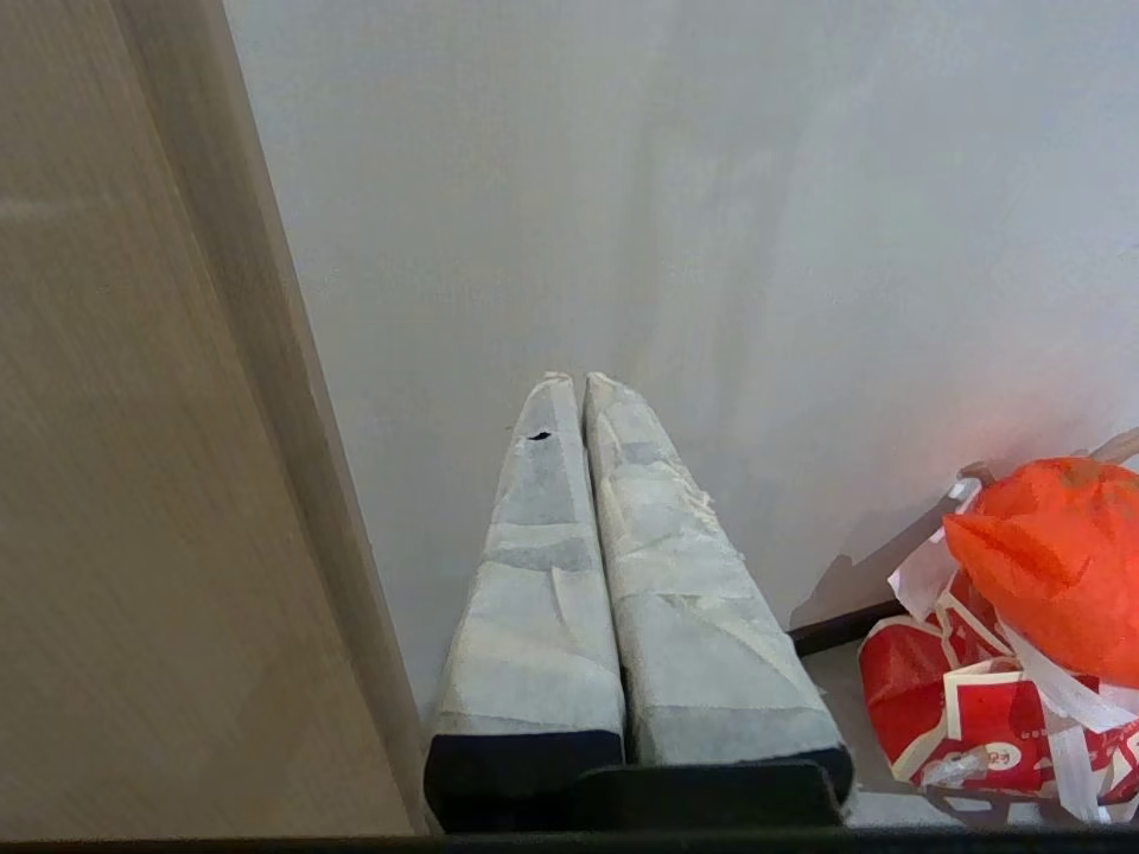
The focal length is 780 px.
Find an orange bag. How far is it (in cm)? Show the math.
Location: (1076, 547)
Opposite edges: (1055, 459), (1135, 687)
Size in pixels = √((1135 - 1055)² + (687 - 459)²) = 242 px
True size ≈ 19.1 cm
Distance from the camera = focal length · true size / size in pixels = 780 · 19.1 / 242 = 61.6 cm
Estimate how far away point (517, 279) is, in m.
0.43
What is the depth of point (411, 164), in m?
0.37
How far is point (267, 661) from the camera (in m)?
0.33
